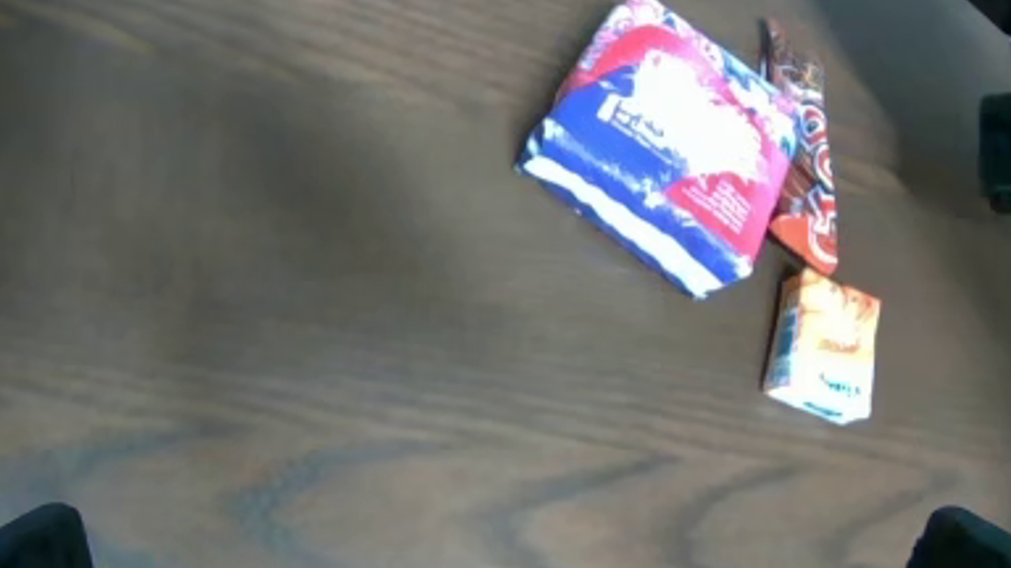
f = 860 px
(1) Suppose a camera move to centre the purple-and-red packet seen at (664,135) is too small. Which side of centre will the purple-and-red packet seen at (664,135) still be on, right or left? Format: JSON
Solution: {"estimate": "right"}
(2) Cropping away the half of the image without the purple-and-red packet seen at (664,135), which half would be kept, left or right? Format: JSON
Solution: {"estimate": "right"}
